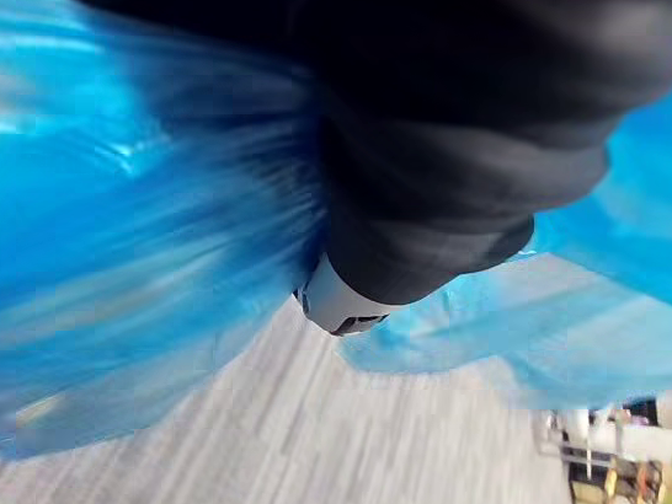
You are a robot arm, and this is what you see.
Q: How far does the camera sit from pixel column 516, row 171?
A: Approximately 7.8 cm.
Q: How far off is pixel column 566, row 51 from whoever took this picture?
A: Approximately 5.9 cm.
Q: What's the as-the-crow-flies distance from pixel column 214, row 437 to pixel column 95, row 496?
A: Approximately 21.9 cm.
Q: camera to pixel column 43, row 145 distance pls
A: Approximately 9.8 cm.
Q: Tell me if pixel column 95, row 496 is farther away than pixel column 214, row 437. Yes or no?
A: No.
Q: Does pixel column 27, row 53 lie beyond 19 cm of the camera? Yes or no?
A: No.
